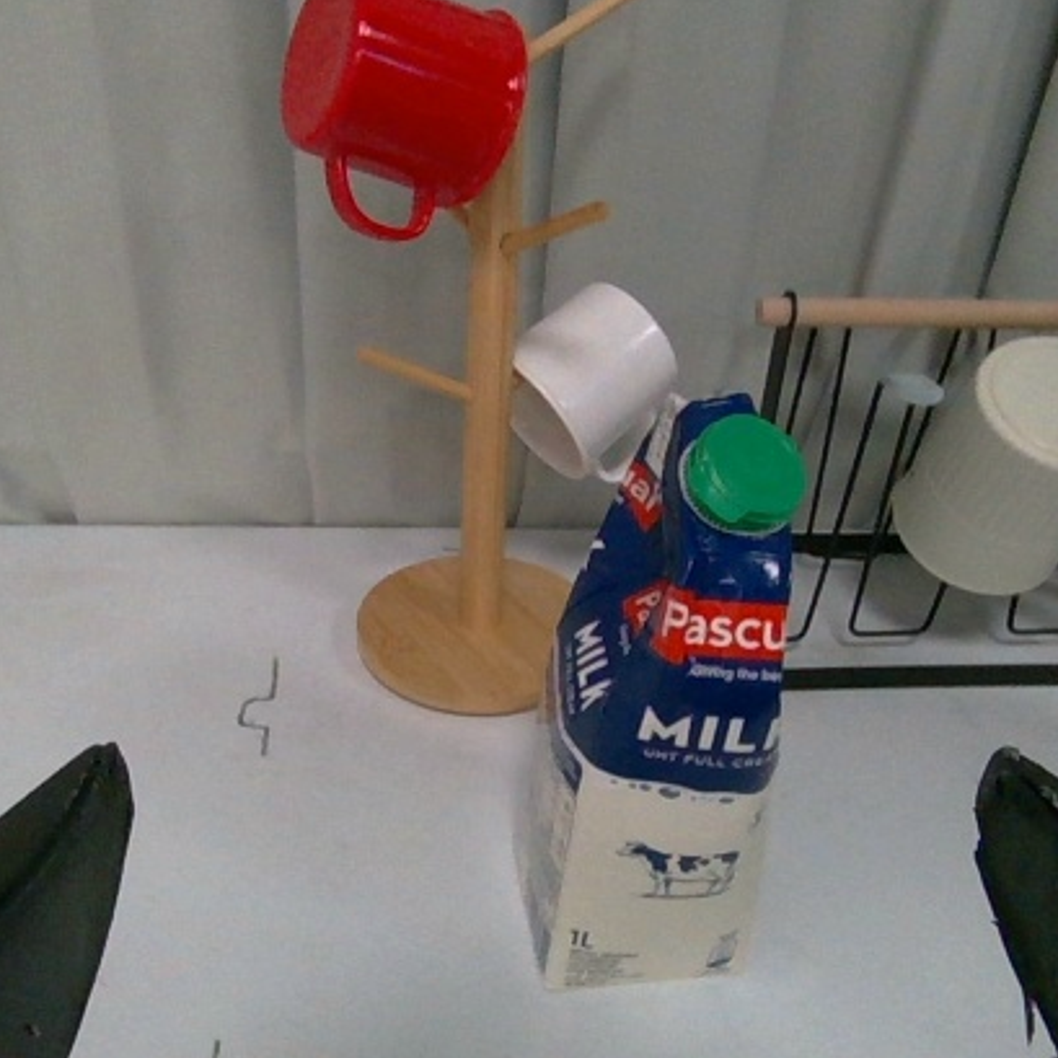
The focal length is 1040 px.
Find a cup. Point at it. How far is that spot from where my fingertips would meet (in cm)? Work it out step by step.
Where the fingertips would meet: at (530, 756), depth: about 10.2 cm
Cup: at (598, 360), depth: about 46.3 cm
Ahead = object depth - fingertip depth = 46.3 - 10.2 = 36.1 cm
Right of the fingertips: about 6.2 cm
Down from the fingertips: about -10.1 cm
Straight-line distance = sqrt(ahead^2 + right^2 + down^2) = sqrt(36.1^2 + 6.2^2 + (-10.1)^2) = 38.0 cm
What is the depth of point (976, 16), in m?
0.453
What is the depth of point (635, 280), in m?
0.527
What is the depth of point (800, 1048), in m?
0.347
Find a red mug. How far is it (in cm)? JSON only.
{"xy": [402, 76], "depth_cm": 35.1}
